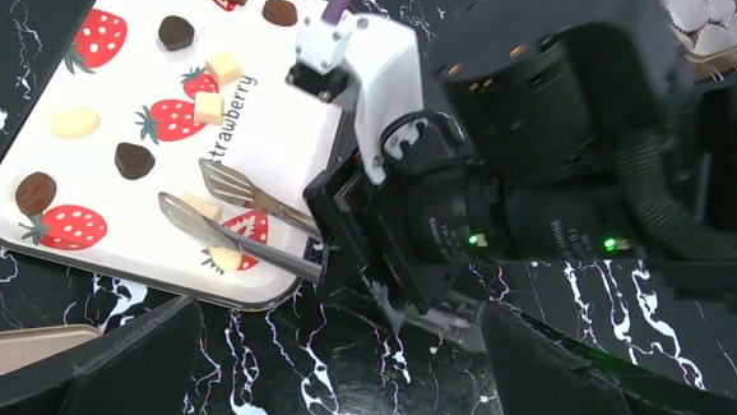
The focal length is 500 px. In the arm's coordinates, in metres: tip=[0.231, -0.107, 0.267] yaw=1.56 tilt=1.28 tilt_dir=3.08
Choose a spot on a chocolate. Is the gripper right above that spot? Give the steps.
Chocolate: at (133, 157)
Where the gripper would land: (284, 406)
Gap right in the image ≈ -0.144 m
Gap up in the image ≈ 0.199 m
Image right, in the arm's axes = (cos(yaw), sin(yaw)) = (cos(1.56), sin(1.56)) = (0.011, 1.000)
Image up, in the arm's axes = (-sin(yaw), cos(yaw)) = (-1.000, 0.011)
Move = gap right × image right + gap up × image up = -0.144 × (0.011, 1.000) + 0.199 × (-1.000, 0.011) = (-0.201, -0.142) m
Target = tip + move = (0.231, -0.107) + (-0.201, -0.142) = (0.030, -0.249) m
Length of the move = √((-0.201)² + (-0.142)²) = 0.246 m
Lined up (within 0.02 m)? 0.246 ≥ 0.02, so no
